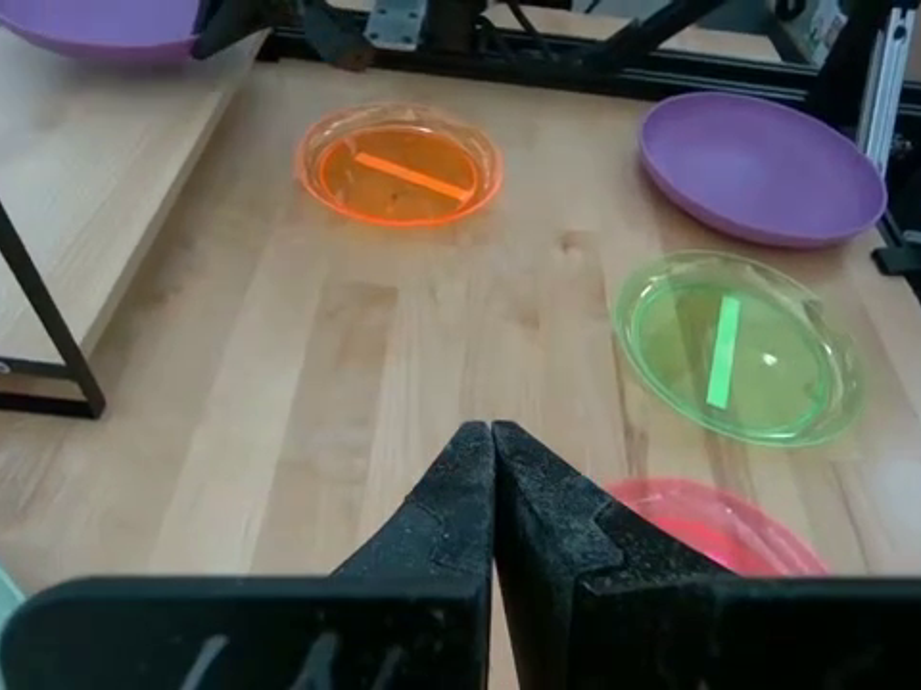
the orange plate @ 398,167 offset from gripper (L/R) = 1.5in left
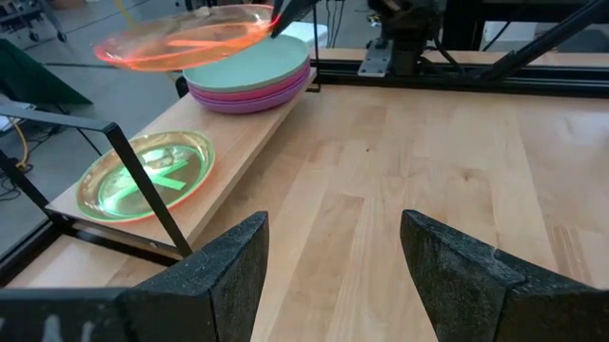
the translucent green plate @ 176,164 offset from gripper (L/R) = 6.7in left
